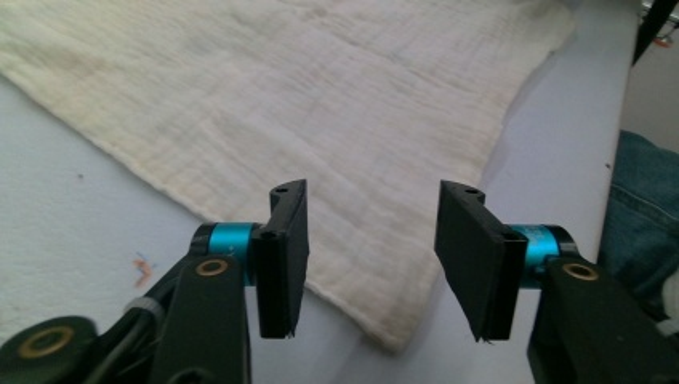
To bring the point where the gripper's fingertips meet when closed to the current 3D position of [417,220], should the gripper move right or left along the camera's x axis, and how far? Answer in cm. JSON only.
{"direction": "right", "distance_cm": 2.5}

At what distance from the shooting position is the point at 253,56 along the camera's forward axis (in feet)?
0.665

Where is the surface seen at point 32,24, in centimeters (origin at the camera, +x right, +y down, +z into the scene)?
(-17.4, -9.5, 19.6)

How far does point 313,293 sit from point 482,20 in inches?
9.49

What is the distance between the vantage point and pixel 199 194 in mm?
147

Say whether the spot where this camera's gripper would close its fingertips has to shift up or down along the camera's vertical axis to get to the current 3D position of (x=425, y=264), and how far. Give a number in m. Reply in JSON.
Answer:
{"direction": "down", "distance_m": 0.022}

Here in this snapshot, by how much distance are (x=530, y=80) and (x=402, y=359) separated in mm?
194

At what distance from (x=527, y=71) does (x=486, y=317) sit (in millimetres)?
209

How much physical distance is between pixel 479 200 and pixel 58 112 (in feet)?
0.618

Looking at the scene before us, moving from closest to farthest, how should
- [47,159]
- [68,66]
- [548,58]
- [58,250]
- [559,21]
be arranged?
[58,250] < [47,159] < [68,66] < [548,58] < [559,21]

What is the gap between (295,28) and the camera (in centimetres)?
22.4

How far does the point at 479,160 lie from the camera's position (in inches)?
6.99

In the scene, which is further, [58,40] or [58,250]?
[58,40]

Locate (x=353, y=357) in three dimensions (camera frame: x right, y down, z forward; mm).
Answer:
(5, 57, 119)

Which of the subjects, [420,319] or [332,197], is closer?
[420,319]

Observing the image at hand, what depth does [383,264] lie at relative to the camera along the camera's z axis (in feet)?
0.458

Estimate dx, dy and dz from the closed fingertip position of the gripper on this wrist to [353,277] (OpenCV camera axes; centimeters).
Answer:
(-0.4, 2.6, 2.1)

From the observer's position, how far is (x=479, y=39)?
0.243m

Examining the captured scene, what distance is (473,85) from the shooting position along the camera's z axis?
21.2 centimetres

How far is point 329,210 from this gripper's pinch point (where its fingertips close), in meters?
0.040

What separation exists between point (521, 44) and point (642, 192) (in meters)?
0.161

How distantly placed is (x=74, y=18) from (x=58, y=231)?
0.147 metres

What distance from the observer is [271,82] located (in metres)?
0.192

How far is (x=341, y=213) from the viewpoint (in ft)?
0.494

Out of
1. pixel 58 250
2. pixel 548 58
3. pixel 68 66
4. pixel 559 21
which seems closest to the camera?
pixel 58 250

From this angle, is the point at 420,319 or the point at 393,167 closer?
the point at 420,319

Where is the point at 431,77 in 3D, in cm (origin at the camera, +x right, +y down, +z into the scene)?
(5.6, -7.0, 21.2)
